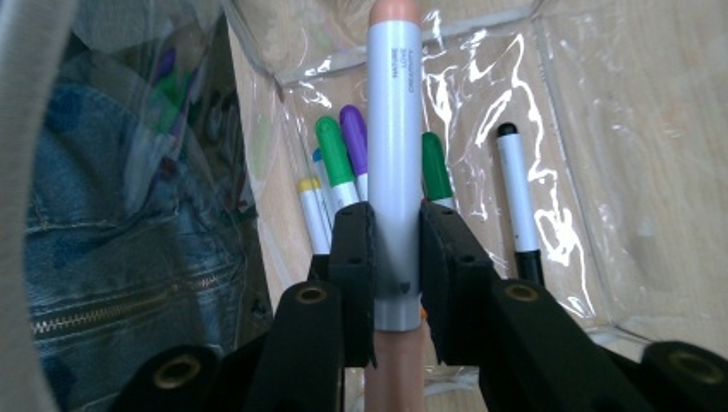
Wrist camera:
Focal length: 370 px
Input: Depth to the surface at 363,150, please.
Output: 0.253 metres
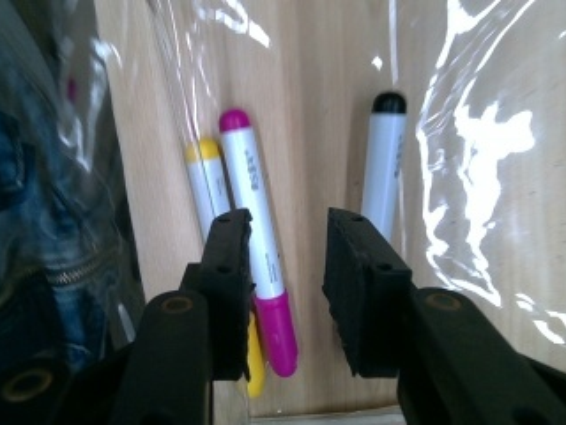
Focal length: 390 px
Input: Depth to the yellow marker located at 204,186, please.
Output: 0.177 metres
